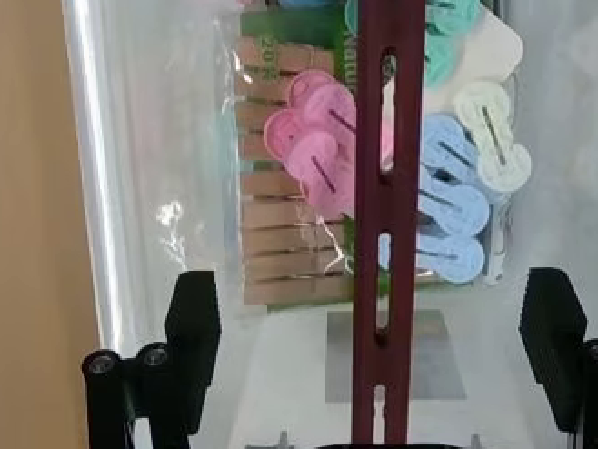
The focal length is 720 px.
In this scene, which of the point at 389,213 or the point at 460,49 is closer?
the point at 389,213

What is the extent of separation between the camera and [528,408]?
0.967ft

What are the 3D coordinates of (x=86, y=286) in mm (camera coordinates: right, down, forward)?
(-133, 39, 452)

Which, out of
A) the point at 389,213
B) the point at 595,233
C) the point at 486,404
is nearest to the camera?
the point at 389,213

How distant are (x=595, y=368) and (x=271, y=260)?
0.664 feet

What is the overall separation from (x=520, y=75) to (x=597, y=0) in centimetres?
4.6

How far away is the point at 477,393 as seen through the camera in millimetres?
300

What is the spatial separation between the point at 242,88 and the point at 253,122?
1.6cm

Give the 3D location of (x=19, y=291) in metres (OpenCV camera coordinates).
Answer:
(-0.177, 0.042, 0.456)

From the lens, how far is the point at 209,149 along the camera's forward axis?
13.19 inches

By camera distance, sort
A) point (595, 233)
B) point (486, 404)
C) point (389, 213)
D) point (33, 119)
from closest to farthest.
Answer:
point (389, 213)
point (486, 404)
point (595, 233)
point (33, 119)

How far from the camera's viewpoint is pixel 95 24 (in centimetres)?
21.0

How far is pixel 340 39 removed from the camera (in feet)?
1.02

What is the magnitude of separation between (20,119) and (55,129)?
0.068 feet

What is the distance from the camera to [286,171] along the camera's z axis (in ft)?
1.07

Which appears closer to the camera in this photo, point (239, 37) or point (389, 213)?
point (389, 213)

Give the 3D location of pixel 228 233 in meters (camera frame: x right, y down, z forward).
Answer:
(-0.034, 0.004, 0.342)

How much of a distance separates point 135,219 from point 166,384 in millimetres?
94

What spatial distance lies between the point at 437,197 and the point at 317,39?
87mm

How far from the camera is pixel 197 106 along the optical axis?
1.087 ft

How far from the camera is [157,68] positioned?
32.7cm

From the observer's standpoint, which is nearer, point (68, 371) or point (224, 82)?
point (224, 82)

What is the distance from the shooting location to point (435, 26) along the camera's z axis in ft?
0.96
